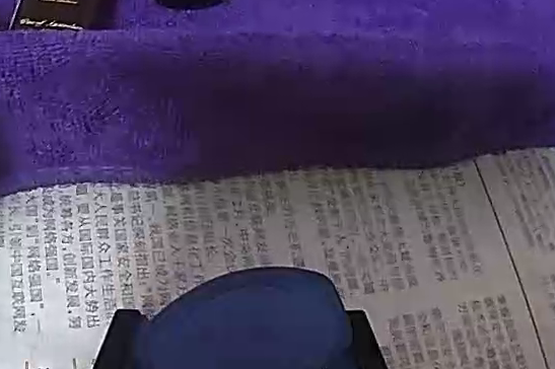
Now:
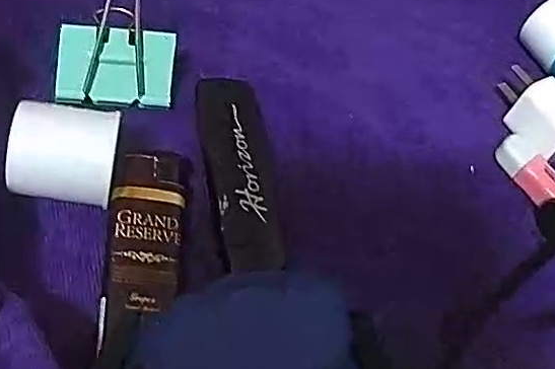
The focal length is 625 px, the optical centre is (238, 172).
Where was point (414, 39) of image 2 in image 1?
out of view
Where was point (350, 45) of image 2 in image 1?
out of view
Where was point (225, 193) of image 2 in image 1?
out of view
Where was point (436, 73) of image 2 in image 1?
out of view
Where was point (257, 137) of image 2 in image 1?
out of view
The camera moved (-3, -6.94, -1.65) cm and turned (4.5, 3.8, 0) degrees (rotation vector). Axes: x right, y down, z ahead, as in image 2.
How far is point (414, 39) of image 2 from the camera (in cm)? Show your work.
In image 1: out of view, so can't triangulate
Estimated depth ≈ 28.5 cm
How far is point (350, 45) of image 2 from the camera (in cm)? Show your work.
In image 1: out of view, so can't triangulate
Estimated depth ≈ 27.1 cm
